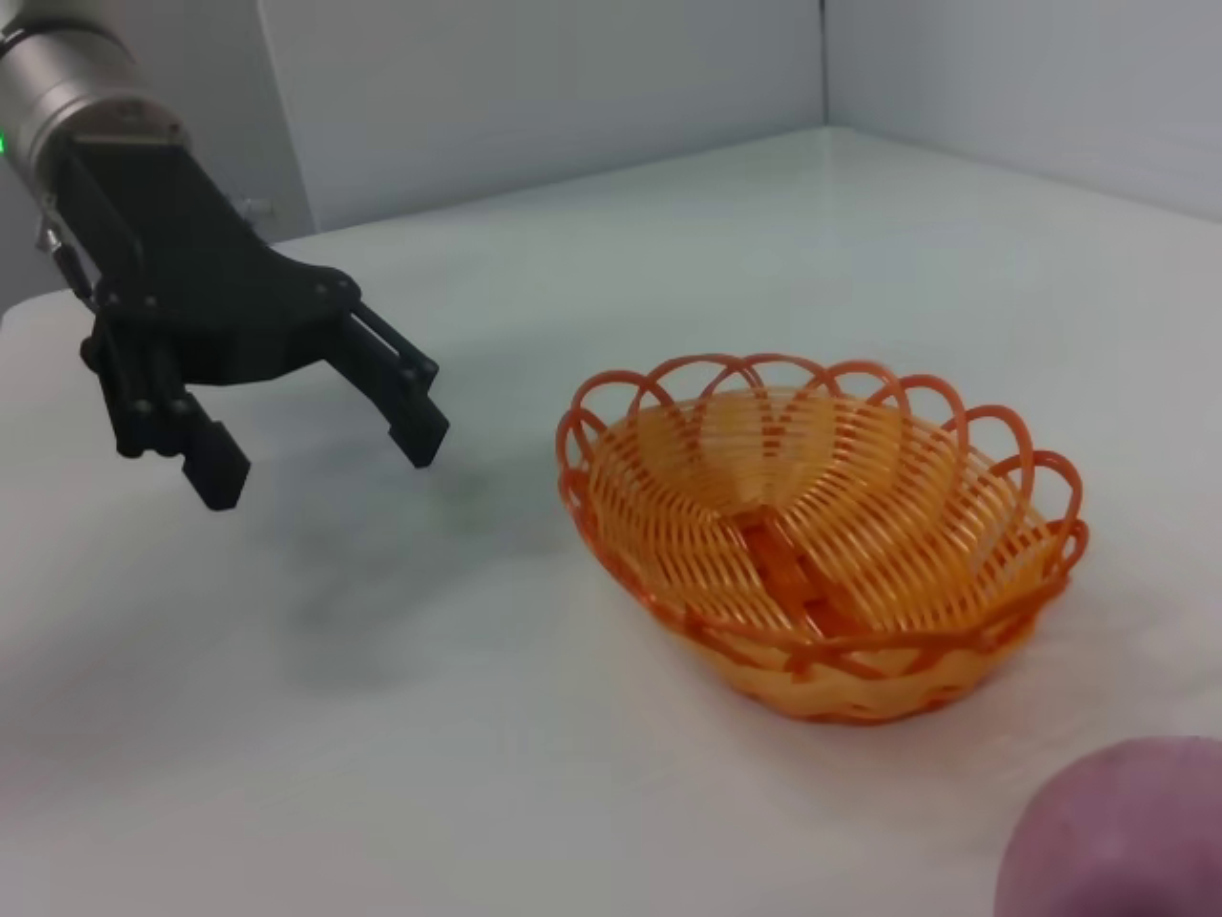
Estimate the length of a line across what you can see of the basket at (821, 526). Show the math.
True size ≈ 12.3 cm
Opposite edges: (574, 519), (1078, 561)
Size in pixels = √((1078 − 574)² + (561 − 519)²) = 506 px
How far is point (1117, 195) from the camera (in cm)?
63.4
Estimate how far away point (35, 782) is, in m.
0.302
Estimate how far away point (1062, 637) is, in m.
0.301
